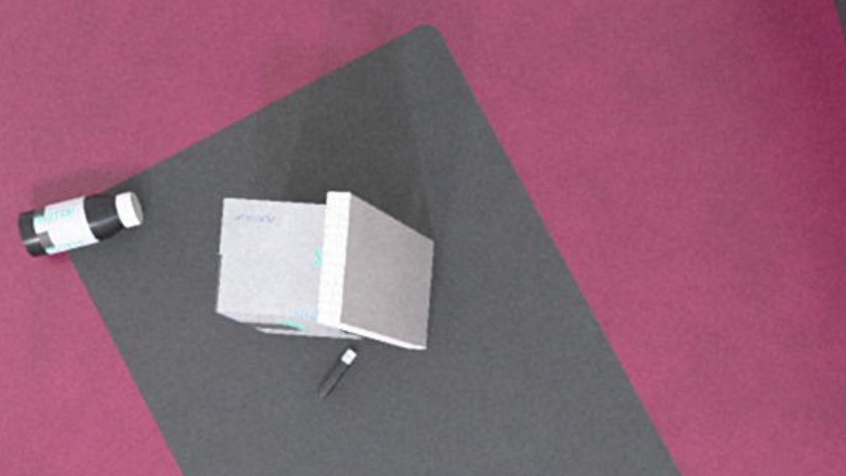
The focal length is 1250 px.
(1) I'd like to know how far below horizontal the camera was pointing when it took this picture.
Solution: 79°
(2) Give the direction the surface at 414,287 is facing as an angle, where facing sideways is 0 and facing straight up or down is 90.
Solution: 13°
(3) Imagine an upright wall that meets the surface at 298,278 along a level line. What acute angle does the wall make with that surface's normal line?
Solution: 0°
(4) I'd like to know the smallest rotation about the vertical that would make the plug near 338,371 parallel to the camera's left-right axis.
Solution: 53°
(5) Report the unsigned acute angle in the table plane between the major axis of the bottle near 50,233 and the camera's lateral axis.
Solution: 14°
